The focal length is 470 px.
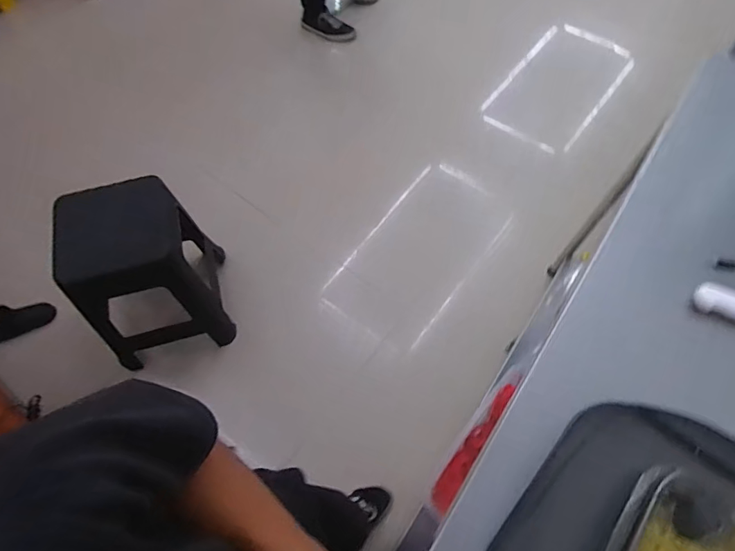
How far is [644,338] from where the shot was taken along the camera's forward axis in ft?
2.234

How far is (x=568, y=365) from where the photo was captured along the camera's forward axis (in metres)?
0.661

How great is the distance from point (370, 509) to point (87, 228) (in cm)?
99.7

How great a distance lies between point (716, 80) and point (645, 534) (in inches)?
35.53

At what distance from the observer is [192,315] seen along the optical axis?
1.313 metres

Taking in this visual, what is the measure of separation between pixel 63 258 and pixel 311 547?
0.957 m

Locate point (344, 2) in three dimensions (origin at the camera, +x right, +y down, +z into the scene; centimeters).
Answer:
(-11.8, -133.1, 231.0)

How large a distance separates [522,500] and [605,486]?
0.094m

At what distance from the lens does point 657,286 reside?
704 mm

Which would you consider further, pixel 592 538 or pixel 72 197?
pixel 72 197

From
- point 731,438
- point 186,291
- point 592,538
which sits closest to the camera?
point 592,538

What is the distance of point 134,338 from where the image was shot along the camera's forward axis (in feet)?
4.257

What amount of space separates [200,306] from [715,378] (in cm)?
115.5

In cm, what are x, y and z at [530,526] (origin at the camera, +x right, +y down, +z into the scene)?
(18.8, 29.1, 56.0)

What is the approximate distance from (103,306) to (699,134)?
4.604ft

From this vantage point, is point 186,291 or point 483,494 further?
point 186,291

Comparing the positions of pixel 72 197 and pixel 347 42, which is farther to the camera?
pixel 347 42

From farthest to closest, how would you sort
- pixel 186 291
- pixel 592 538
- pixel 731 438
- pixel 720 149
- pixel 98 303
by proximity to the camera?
pixel 186 291 → pixel 98 303 → pixel 720 149 → pixel 731 438 → pixel 592 538

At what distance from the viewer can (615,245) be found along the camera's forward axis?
0.734 metres

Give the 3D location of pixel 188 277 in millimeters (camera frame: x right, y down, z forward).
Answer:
(-481, 5, 1249)

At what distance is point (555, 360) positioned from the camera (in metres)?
0.660

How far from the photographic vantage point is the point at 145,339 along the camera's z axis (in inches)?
51.76

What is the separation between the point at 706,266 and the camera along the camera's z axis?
71.3cm
